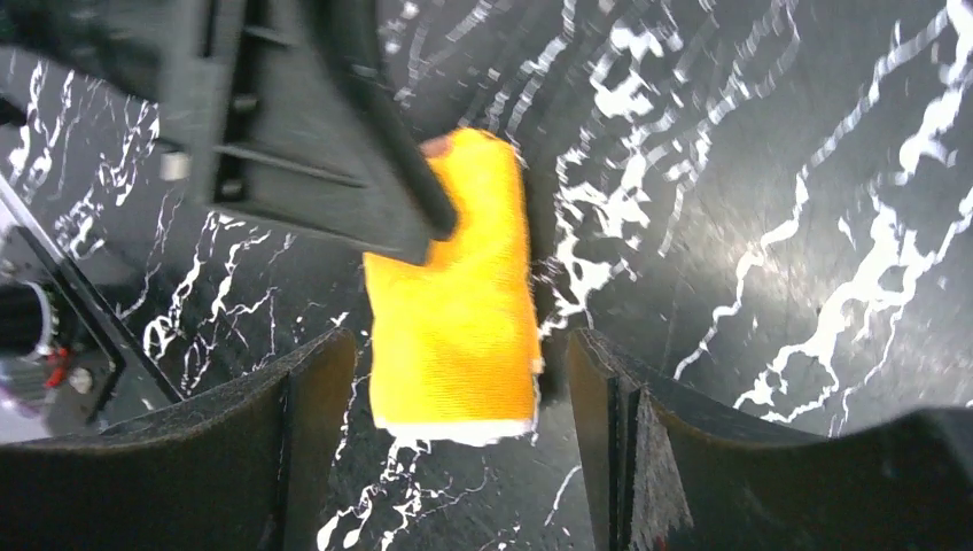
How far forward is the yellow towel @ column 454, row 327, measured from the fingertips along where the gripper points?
0.035 metres or so.

